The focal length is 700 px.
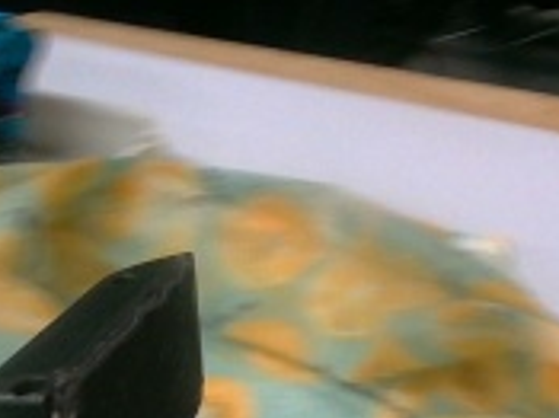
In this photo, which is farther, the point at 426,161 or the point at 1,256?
the point at 426,161

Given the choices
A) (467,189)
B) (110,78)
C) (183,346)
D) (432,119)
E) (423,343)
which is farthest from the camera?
(110,78)

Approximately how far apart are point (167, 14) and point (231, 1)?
0.168 metres

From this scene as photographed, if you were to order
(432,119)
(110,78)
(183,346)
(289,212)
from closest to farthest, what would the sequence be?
1. (183,346)
2. (289,212)
3. (432,119)
4. (110,78)

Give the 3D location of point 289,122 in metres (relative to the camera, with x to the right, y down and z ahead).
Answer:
(0.009, -0.057, 0.476)

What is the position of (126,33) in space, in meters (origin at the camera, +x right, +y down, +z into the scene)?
(-0.140, -0.165, 0.707)

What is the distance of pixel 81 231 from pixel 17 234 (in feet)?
0.140

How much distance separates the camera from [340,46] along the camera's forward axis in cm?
177.1

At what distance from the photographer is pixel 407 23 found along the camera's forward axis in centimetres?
196.3

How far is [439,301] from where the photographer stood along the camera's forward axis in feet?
0.782

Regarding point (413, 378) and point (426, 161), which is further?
point (426, 161)

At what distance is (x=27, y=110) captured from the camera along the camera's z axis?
1.542 ft

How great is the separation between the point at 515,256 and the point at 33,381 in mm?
297

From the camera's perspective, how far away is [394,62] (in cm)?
195.9

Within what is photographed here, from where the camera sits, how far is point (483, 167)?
398mm

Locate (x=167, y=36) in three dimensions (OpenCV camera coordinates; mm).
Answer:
(-99, -159, 689)

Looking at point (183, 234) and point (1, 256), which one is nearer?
point (1, 256)

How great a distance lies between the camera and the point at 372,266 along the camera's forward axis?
26.5 cm

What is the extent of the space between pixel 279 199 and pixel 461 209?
0.387 feet

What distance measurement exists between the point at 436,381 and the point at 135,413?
0.175m

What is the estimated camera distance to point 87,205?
302 millimetres

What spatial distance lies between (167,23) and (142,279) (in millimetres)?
1834

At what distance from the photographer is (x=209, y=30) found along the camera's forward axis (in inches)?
72.90
